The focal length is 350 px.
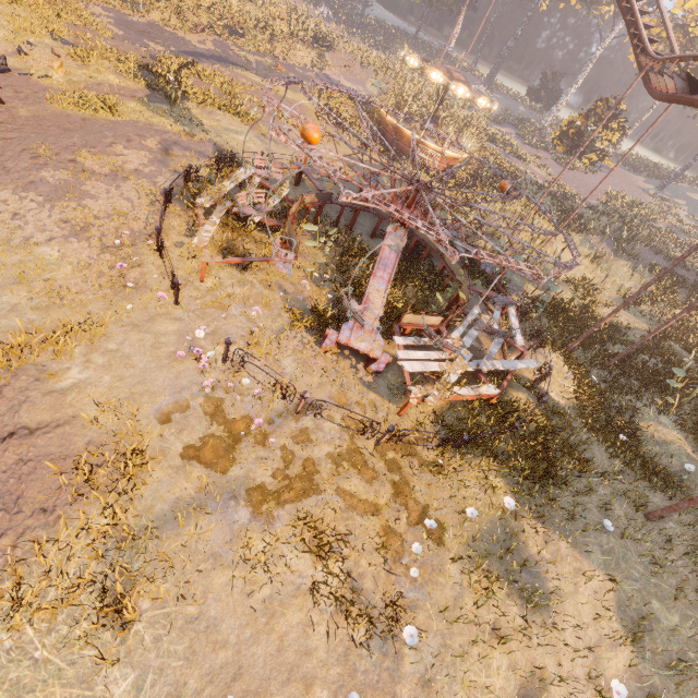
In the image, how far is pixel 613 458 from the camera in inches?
406

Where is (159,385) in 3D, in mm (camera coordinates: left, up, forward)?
(3742, -723, 6902)

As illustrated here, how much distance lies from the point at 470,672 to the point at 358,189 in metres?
18.5

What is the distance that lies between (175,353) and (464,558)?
7162 millimetres

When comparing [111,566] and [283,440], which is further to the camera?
[283,440]

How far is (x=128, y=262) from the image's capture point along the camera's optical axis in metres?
8.62

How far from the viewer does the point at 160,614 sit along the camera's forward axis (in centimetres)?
481

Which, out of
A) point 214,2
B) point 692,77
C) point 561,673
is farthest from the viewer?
point 214,2

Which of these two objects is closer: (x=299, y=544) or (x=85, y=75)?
(x=299, y=544)

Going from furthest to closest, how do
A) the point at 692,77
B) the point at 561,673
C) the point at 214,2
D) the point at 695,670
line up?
the point at 214,2
the point at 692,77
the point at 695,670
the point at 561,673

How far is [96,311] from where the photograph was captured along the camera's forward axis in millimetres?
7414

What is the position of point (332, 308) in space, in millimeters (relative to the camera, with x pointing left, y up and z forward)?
(512, 1238, 10562)

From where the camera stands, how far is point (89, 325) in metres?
6.73

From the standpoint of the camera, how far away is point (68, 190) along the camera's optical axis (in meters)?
9.44

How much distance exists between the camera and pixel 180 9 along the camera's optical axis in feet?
87.2

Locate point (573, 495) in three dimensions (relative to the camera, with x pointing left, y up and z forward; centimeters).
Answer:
(-552, -361, 859)

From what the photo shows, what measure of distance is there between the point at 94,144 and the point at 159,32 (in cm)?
2022

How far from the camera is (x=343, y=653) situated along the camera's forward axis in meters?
5.46

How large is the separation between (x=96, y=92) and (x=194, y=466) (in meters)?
16.5

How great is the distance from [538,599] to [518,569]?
0.54 m

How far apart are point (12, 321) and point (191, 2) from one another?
1368 inches

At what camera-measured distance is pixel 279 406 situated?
765 cm

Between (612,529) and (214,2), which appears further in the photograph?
(214,2)
